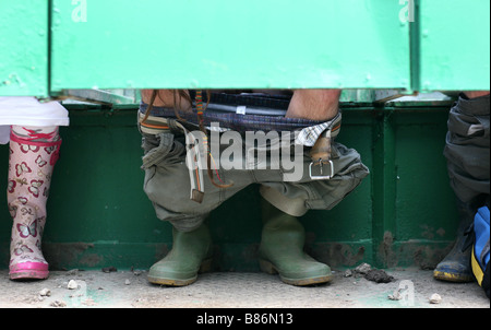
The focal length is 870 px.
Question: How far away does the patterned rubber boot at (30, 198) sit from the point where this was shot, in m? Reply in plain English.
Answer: Around 2.29 m.

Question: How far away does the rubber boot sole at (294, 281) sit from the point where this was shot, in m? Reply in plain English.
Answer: Around 2.19 m.

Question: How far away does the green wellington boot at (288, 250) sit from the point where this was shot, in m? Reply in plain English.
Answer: Around 2.25 m.

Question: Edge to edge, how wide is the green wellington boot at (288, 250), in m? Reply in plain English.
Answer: Probably around 0.14 m.

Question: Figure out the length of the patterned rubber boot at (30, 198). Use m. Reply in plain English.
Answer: I'd say 0.40 m.

